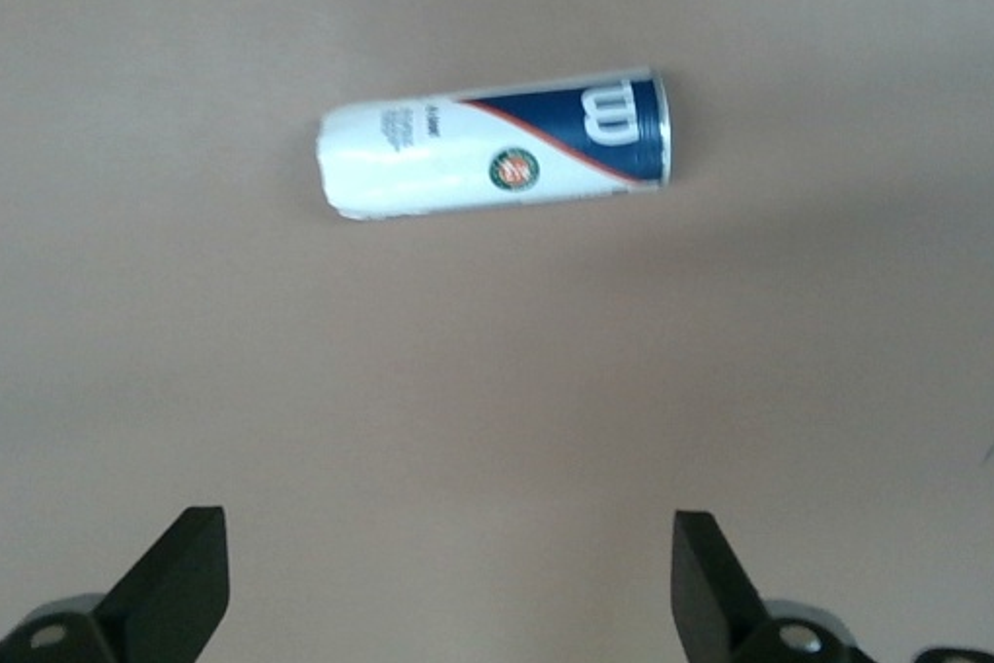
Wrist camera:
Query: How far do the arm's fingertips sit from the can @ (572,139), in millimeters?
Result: 312 mm
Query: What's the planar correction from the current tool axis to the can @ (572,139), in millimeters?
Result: right 53 mm / up 111 mm
